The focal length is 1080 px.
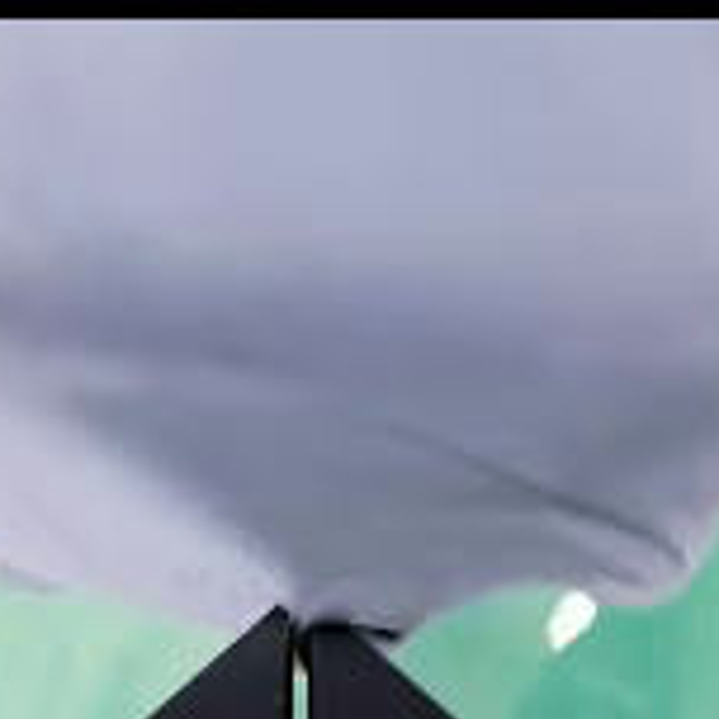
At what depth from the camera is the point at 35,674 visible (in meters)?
0.377

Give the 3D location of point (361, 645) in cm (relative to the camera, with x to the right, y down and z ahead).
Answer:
(0.1, 4.0, 14.8)

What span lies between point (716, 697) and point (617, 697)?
0.028 m

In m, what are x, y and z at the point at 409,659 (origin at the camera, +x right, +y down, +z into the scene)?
(0.016, 0.096, 0.344)

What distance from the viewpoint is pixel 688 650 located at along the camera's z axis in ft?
1.058

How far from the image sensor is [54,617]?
0.369 meters

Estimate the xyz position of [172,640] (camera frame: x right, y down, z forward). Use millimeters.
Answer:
(-63, 96, 359)

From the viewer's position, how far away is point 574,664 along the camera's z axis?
1.087 feet

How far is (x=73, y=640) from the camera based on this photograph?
1.213 ft

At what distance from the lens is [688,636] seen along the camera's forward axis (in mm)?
321

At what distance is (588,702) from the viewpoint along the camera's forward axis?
0.334 m

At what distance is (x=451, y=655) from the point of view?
0.339 meters

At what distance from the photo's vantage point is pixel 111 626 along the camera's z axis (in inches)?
14.33

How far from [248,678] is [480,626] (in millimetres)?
214
